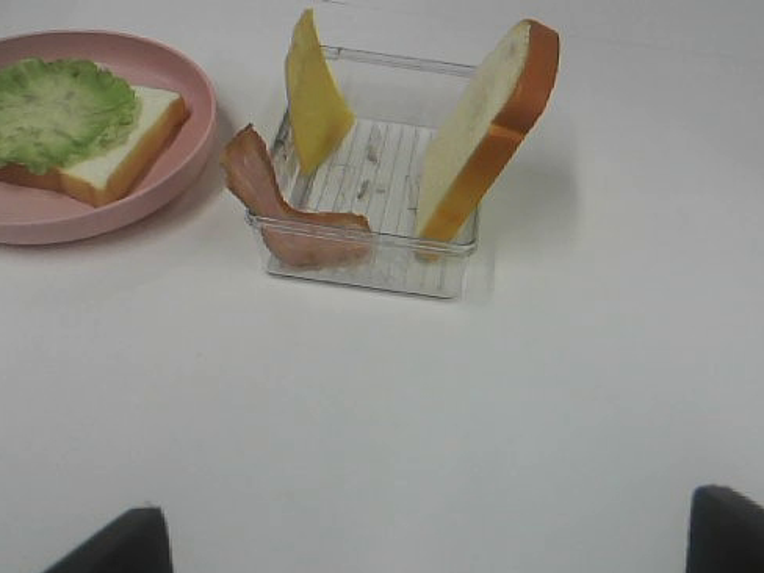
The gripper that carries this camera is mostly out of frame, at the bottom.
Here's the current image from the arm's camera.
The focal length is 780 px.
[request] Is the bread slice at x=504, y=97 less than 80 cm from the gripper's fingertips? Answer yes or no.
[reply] yes
